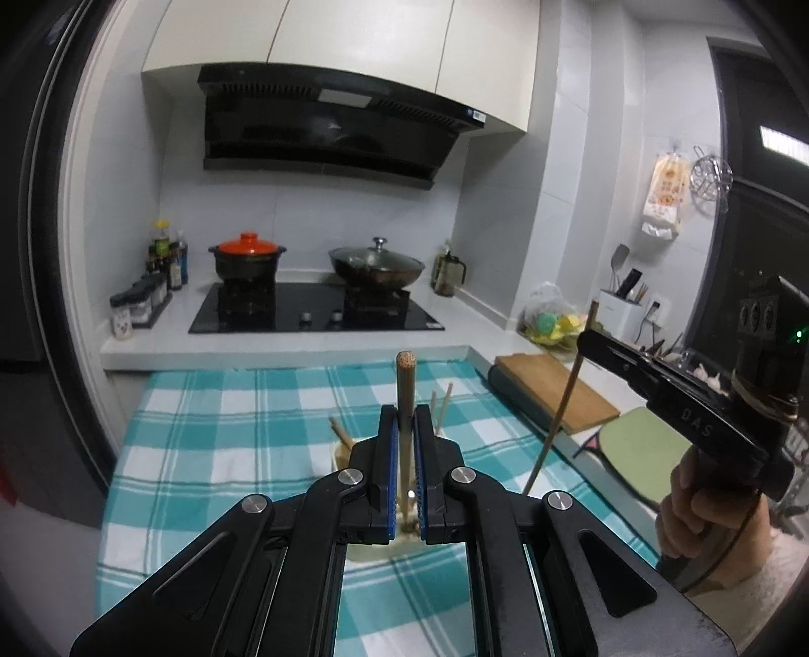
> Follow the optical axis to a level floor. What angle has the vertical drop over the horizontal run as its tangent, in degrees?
23
